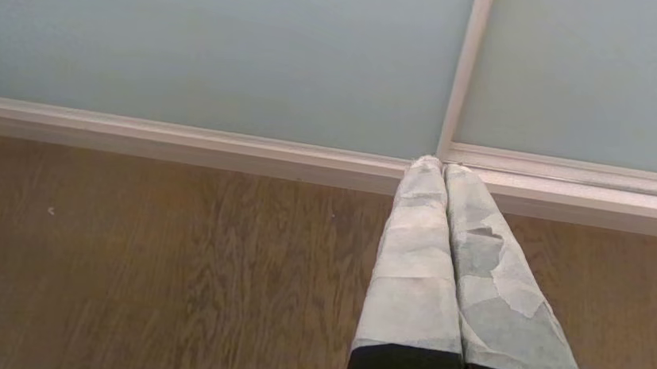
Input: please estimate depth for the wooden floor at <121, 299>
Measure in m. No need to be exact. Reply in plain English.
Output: The wooden floor at <121, 299> sits 0.71 m from the camera.
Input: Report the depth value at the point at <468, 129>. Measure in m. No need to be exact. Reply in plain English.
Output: In camera coordinates, the point at <468, 129> has a depth of 0.59 m.
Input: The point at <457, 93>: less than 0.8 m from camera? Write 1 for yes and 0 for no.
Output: 1
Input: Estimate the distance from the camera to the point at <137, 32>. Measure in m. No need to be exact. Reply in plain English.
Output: The point at <137, 32> appears at a camera distance of 0.57 m.
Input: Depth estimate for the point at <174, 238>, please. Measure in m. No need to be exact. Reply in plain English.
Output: The point at <174, 238> sits 0.75 m from the camera.
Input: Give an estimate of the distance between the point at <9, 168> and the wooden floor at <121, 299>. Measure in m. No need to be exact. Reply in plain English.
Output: The direct distance between the point at <9, 168> and the wooden floor at <121, 299> works out to 0.27 m.
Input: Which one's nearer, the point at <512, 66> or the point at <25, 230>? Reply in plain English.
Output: Between the point at <512, 66> and the point at <25, 230>, the one more in the foreground is the point at <512, 66>.
